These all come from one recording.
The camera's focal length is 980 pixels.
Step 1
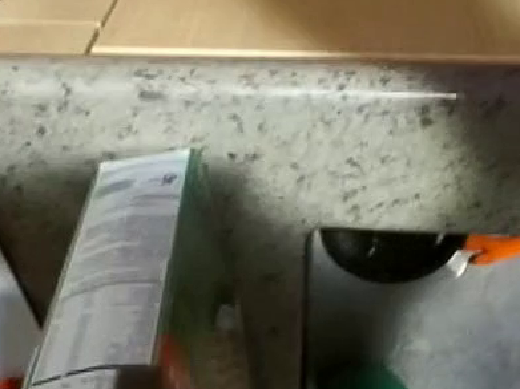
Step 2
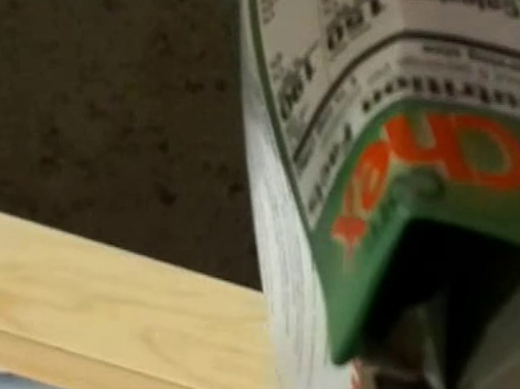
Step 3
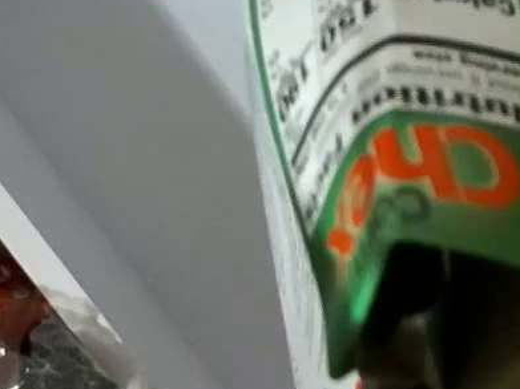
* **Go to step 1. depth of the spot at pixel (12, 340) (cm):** 60.3
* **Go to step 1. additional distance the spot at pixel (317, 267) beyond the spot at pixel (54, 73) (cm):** 23.5
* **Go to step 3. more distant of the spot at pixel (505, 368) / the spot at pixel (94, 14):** spot at pixel (94, 14)
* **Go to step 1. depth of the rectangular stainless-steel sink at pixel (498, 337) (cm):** 79.2
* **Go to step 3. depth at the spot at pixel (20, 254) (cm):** 43.8
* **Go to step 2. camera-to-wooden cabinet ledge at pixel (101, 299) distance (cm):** 43.5
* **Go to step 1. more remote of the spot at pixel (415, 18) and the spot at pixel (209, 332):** spot at pixel (415, 18)
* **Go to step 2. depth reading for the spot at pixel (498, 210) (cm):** 11.1
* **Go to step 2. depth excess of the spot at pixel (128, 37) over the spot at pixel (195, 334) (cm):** 32.4
